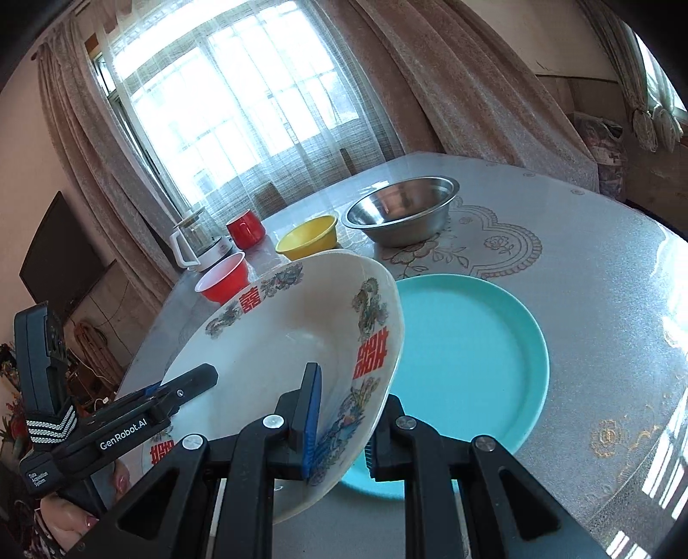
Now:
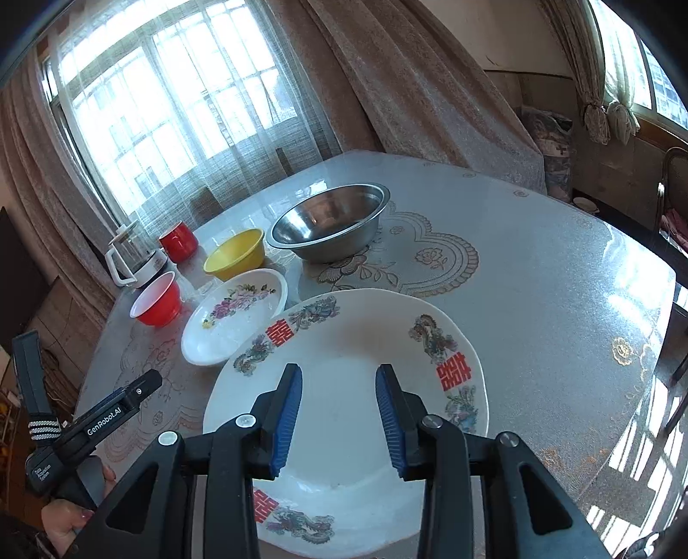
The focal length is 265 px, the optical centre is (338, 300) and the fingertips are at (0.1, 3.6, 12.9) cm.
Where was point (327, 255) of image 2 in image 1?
[400, 238]
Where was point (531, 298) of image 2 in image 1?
[590, 282]
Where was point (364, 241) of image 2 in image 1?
[435, 228]
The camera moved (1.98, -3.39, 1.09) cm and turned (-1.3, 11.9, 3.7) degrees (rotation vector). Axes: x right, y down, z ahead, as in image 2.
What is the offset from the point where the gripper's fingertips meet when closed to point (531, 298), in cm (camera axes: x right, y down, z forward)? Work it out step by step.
Match in image 1: (590, 282)
Lens distortion: too large to triangulate
Depth ≈ 19.7 cm
Right of the camera ≈ 17.9 cm
Down from the camera ≈ -0.1 cm
Offset = (right, down, depth) - fingertips = (17.9, -0.1, 19.7) - (0.1, 3.6, 12.9) = (17.8, -3.7, 6.8) cm
Is that point where the fingertips would close? no
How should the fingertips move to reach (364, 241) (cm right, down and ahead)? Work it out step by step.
Match in image 1: (435, 228)
Lens distortion: too large to triangulate
Depth ≈ 32.4 cm
Right of the camera ≈ 3.4 cm
Down from the camera ≈ -7.3 cm
Offset = (right, down, depth) - fingertips = (3.4, -7.3, 32.4) - (0.1, 3.6, 12.9) = (3.3, -10.9, 19.5) cm
Is that point where the fingertips would close? no
